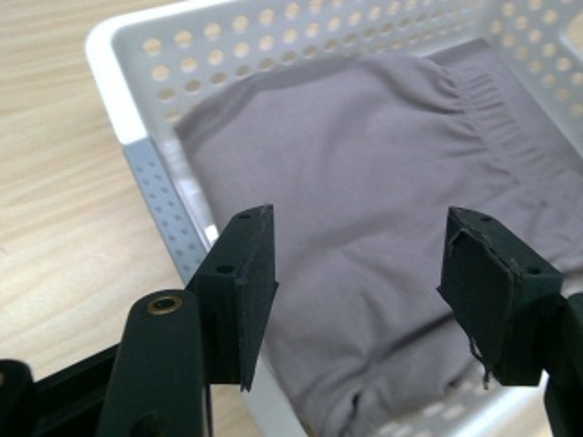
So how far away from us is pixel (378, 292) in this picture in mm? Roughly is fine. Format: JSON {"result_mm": 206}
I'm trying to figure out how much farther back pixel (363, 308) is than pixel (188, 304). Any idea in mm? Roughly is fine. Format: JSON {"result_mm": 131}
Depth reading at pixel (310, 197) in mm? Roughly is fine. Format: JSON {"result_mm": 224}
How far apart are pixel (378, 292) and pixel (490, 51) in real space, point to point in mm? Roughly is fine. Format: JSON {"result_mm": 235}
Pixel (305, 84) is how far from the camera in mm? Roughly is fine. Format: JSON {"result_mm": 253}
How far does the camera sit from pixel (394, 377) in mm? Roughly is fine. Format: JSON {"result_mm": 191}
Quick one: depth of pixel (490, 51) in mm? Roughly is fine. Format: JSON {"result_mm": 309}
